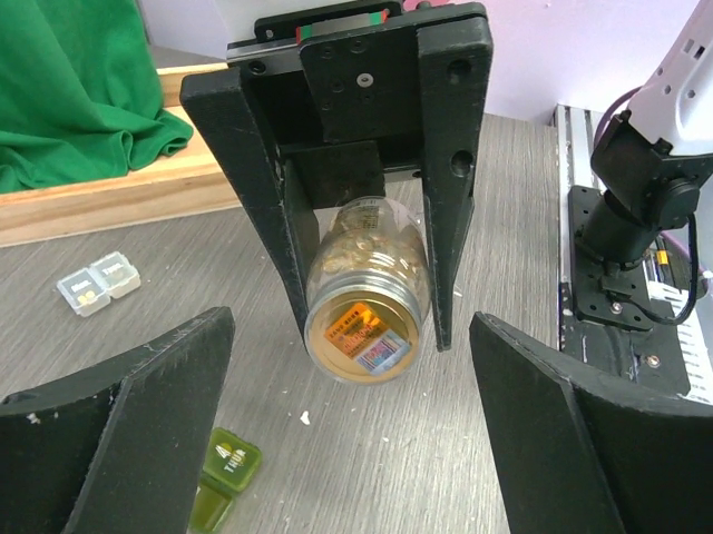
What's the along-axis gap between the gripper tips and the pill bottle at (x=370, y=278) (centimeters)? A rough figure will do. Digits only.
1
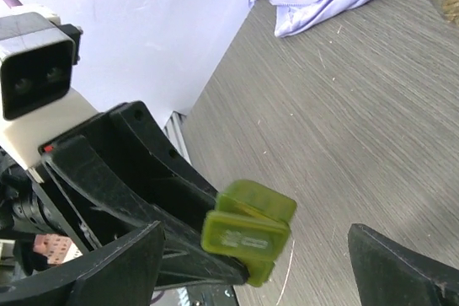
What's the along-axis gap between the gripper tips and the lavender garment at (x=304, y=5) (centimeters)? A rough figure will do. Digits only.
40
